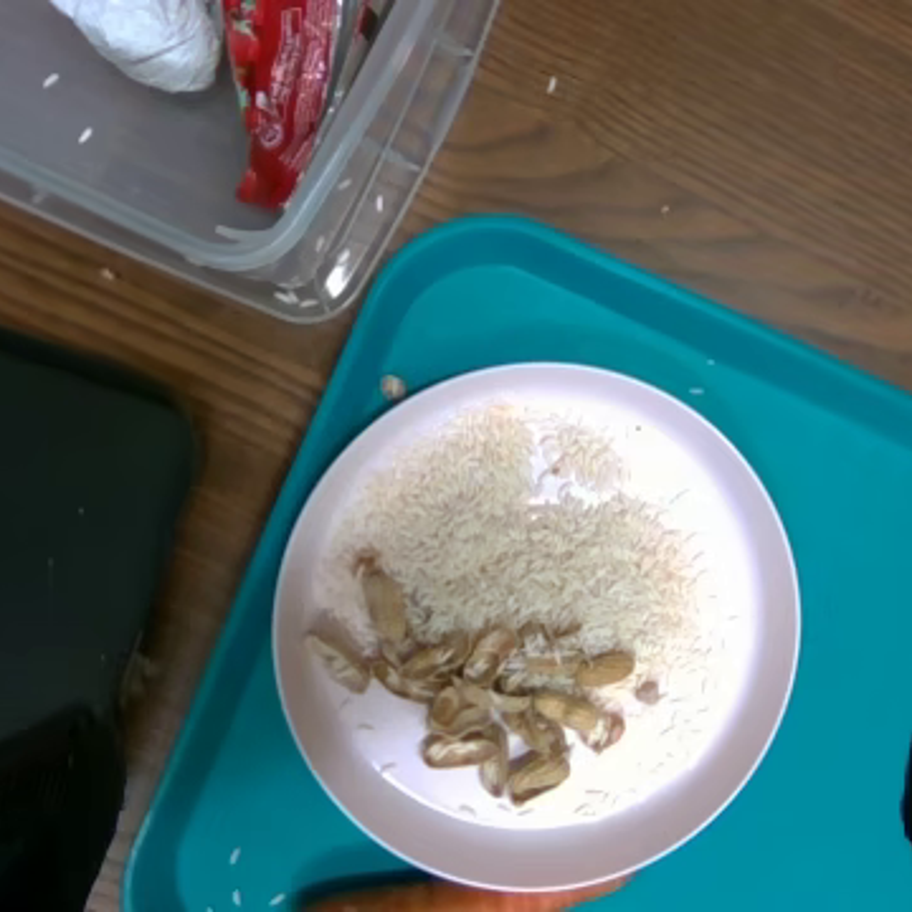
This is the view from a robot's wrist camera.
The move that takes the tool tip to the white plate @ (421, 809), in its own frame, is 34mm left, 172mm down and 140mm forward.
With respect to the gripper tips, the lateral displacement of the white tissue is 111mm left.
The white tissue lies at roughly 251mm from the camera.
